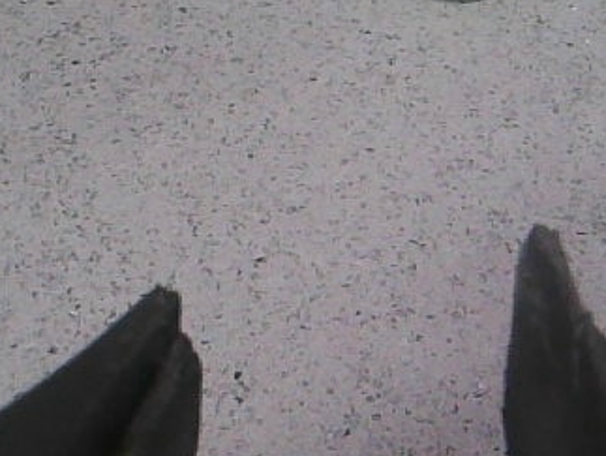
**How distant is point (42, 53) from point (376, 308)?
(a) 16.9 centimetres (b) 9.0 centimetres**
a

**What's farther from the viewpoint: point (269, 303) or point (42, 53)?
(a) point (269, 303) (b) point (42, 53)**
b

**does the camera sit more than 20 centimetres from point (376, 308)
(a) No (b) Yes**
b

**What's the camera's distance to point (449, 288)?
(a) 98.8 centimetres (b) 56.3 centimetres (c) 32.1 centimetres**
c

